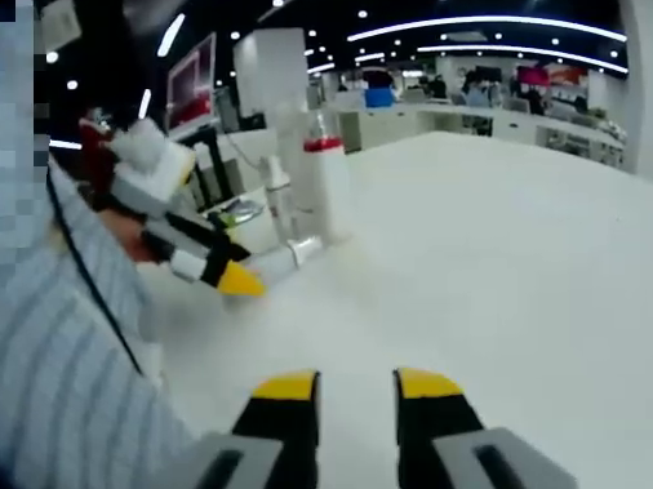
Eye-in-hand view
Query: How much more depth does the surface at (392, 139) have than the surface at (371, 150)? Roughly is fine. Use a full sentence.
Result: With the surface at (371, 150) set to zero depth, the surface at (392, 139) sits at 187 cm.
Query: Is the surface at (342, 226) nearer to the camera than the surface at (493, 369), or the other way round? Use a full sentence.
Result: Between the surface at (342, 226) and the surface at (493, 369), the nearer to the camera turns out to be the surface at (493, 369).
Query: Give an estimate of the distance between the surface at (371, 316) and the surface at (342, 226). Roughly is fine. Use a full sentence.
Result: In the real scene, the surface at (371, 316) and the surface at (342, 226) are separated by 14 cm, point to point.
